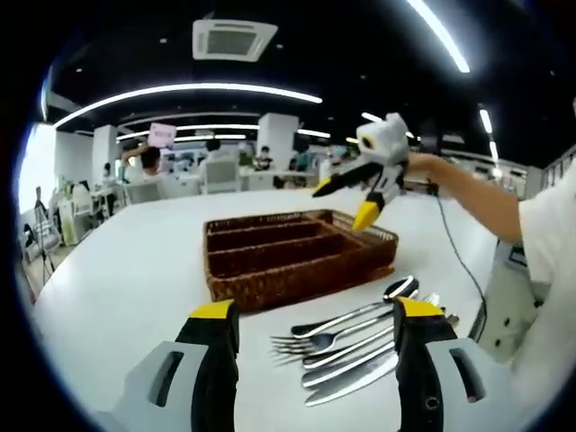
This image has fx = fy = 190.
> Give the depth of the brown wicker basket at (270, 286) relative to the camera.
8.8 inches.
> Could you estimate how much farther the point at (170, 92) is from the camera than the point at (314, 238)?
84.6 inches.
> What's the front-to-back distance from the point at (162, 325) to the point at (200, 246), relative to the camera?
8.8 inches.
> From where the camera stands, is the point at (160, 183) or the point at (462, 229) closer?
The point at (462, 229).
> What's the camera depth reading for the point at (272, 119)?
148.2 inches.
> What is the Euclidean distance between the point at (314, 238) and the brown wicker basket at (270, 286)?
5.8 inches.
> Say how far the point at (162, 325) is from the point at (272, 119).
172.3 inches.
